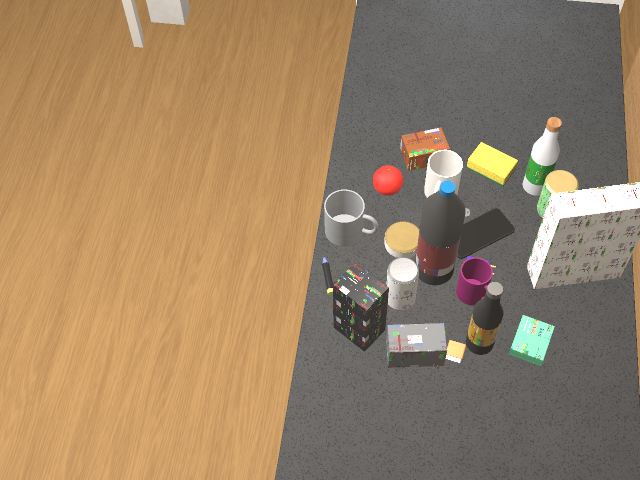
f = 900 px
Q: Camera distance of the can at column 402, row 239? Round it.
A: I'd say 7 ft.
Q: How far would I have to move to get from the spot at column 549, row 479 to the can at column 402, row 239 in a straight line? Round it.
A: Best guess: 2 ft.
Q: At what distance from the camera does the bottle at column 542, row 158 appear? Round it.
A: That's 7 ft.
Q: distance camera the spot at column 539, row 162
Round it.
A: Looks like 7 ft.
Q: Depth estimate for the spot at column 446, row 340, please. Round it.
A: Approximately 6 ft.
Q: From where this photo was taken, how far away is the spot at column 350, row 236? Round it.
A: 7 ft from the camera.
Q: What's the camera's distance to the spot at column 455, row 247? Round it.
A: Looks like 6 ft.
